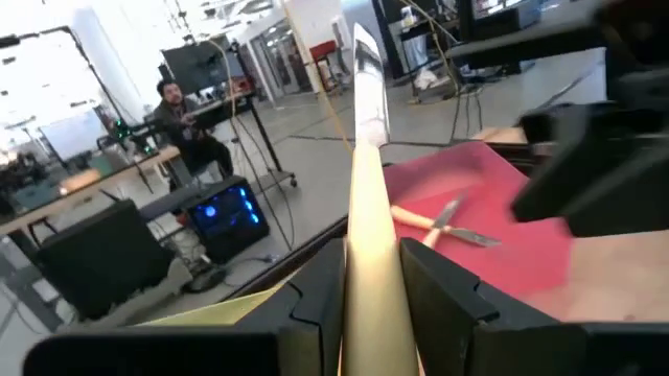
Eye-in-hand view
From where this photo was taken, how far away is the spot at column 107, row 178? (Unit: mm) I'd say 2327 mm.
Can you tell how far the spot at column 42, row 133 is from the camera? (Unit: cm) 322.6 cm, roughly.
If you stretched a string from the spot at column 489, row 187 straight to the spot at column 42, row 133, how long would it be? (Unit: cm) That's roughly 414.7 cm.
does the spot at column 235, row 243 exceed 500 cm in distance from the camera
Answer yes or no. no
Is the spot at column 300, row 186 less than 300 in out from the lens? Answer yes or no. yes
